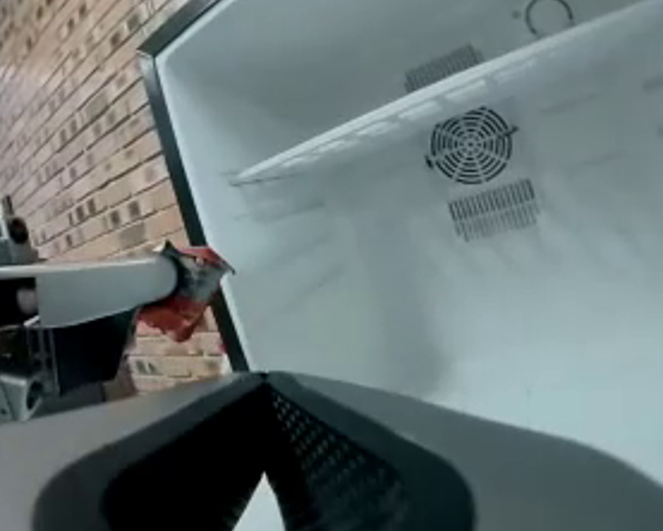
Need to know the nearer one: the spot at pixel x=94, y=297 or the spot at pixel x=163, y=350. spot at pixel x=94, y=297
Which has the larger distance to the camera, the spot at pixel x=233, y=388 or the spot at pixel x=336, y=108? spot at pixel x=336, y=108
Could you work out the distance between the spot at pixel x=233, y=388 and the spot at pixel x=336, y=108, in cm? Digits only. 35.9
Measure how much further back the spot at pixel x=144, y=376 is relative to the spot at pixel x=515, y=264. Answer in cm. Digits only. 58.4
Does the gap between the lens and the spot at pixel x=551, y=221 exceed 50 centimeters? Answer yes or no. no
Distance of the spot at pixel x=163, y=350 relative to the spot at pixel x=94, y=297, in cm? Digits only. 82.0
